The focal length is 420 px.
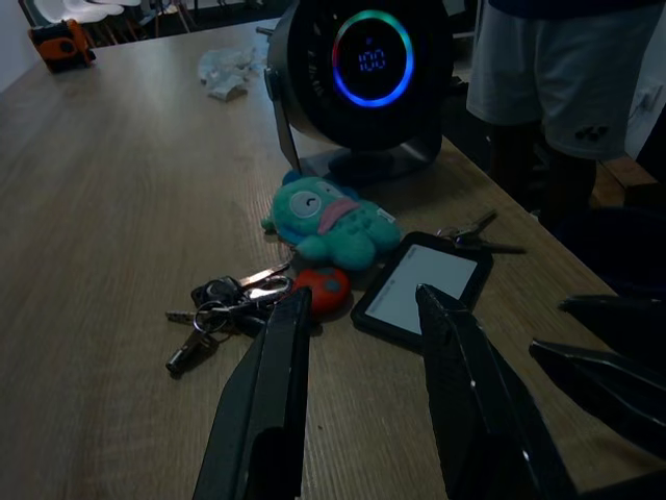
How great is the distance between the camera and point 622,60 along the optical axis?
2.669 ft

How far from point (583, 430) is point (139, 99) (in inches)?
30.00

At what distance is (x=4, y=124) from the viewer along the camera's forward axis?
2.273 feet

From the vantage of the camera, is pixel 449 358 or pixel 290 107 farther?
pixel 290 107

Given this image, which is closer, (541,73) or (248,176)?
(248,176)

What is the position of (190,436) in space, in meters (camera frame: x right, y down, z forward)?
(-0.083, 0.104, 0.238)

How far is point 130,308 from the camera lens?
324mm

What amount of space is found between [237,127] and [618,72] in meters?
0.76

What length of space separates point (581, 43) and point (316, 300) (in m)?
0.84

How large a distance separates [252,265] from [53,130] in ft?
1.68

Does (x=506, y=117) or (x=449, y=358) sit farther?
(x=506, y=117)

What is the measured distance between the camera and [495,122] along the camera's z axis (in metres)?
1.04

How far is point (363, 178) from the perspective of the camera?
16.58 inches

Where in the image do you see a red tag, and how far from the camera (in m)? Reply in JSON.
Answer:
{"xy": [323, 285], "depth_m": 0.296}

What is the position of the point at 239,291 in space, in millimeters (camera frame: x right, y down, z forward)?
(-72, 27, 313)

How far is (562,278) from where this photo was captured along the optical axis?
0.30m

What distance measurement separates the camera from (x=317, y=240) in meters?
0.31

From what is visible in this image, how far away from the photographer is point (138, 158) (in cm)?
53.0

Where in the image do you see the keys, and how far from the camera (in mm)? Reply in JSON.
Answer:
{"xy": [224, 305], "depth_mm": 297}

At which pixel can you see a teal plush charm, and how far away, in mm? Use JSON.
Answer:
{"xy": [331, 220], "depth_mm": 317}

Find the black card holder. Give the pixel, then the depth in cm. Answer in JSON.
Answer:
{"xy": [415, 273], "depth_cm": 31.1}
